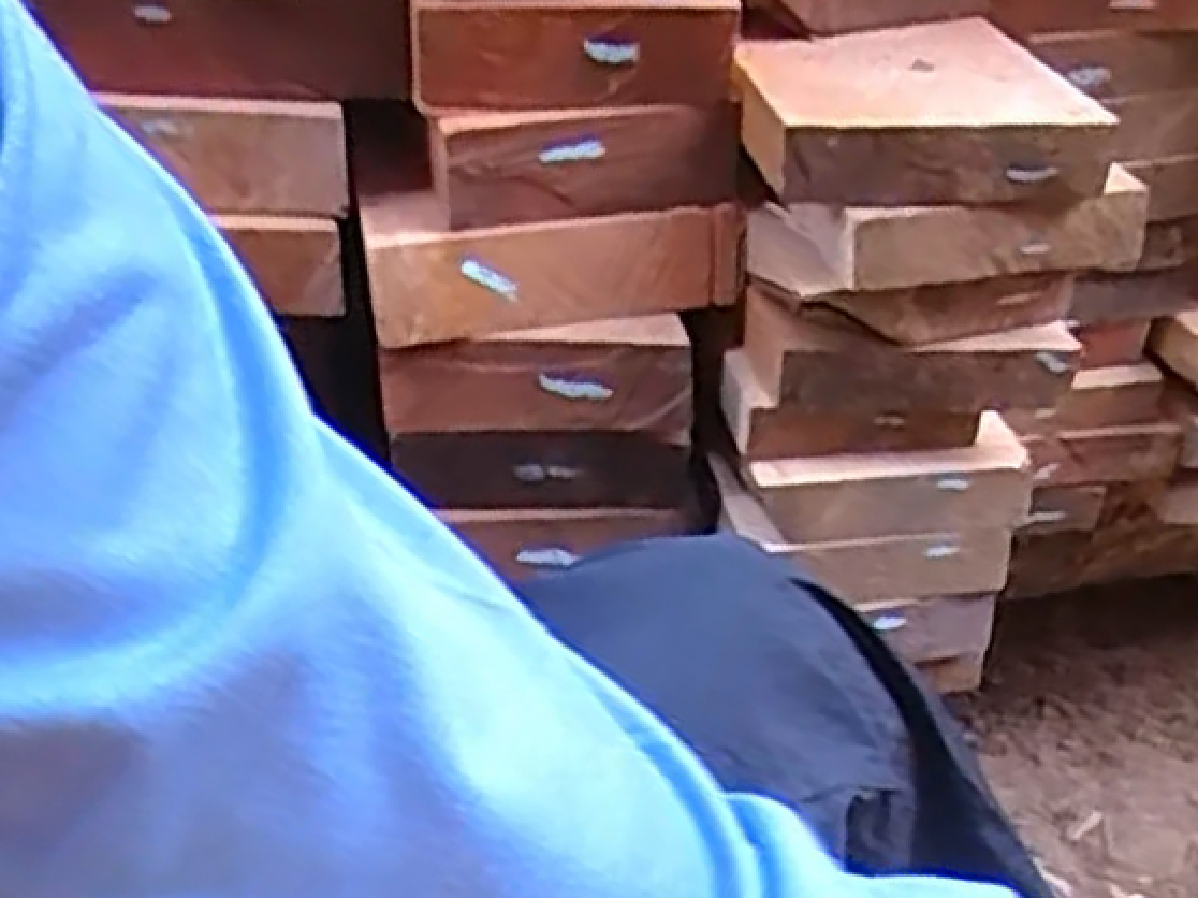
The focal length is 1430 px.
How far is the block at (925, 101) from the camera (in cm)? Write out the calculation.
Edges: (740, 127), (1118, 120)
Real size ≈ 14.8 cm
Size in pixels = √((1118 - 740)² + (127 - 120)²) = 378 px
Depth = focal length · real size / size in pixels = 1430 · 14.8 / 378 = 56.0 cm
